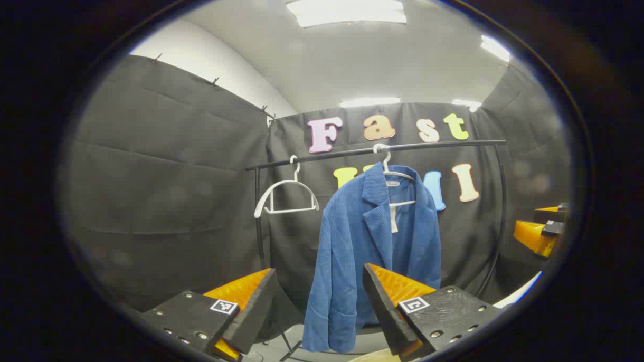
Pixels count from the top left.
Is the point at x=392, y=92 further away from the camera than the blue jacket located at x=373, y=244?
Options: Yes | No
Yes
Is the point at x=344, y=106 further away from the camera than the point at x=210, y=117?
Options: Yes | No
Yes
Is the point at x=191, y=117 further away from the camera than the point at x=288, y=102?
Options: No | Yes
No
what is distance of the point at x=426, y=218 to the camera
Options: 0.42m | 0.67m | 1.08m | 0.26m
0.42m
